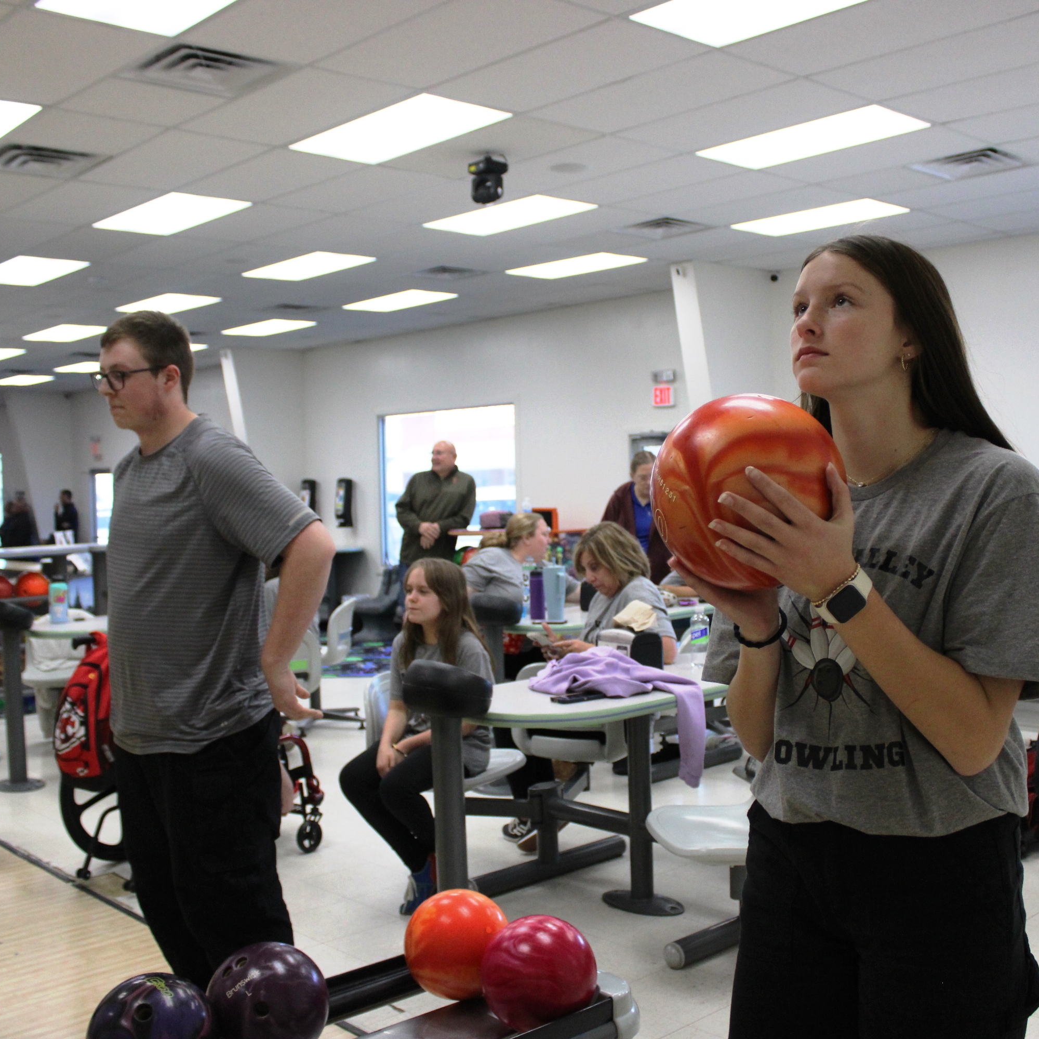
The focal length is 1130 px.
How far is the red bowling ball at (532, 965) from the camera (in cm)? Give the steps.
Edge pixels: (481, 972), (597, 972)
Real span ≈ 14.5 cm
Apparent span = 597 - 481 = 116 px
Depth = focal length * real span / apparent span = 1130 * 14.5 / 116 = 141.2 cm
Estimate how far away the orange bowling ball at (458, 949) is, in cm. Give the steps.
Edge pixels: (470, 889), (430, 992)
Real span ≈ 14.6 cm
Apparent span = sqrt((470 - 430)^2 + (992 - 889)^2) = 110 px
Depth = focal length * real span / apparent span = 1130 * 14.6 / 110 = 150.0 cm
